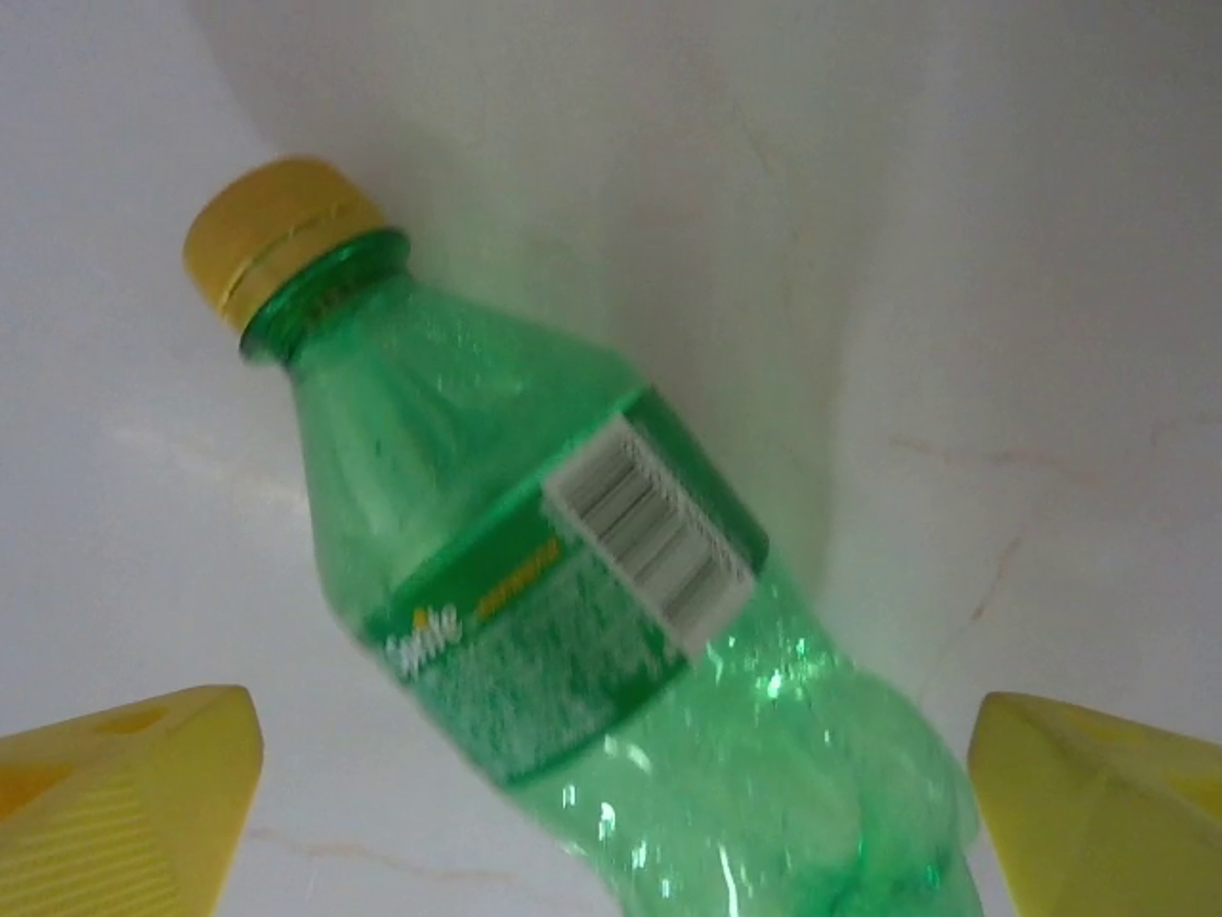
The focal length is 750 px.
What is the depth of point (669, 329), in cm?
14.3
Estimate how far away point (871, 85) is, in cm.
13.3
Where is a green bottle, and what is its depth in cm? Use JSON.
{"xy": [537, 553], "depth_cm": 9.5}
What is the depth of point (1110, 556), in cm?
15.7
